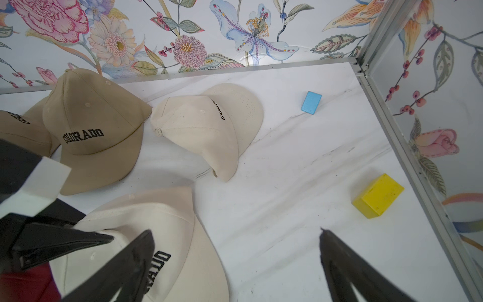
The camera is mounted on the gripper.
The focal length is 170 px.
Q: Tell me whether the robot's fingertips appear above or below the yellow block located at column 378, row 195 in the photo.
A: Below
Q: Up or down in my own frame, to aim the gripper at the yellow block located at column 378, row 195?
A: Down
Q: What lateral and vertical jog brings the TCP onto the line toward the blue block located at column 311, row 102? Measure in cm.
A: Right: 16 centimetres, up: 0 centimetres
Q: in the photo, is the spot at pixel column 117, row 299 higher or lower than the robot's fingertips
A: Lower
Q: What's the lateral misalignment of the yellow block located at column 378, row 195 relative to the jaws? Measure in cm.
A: Right: 21 centimetres
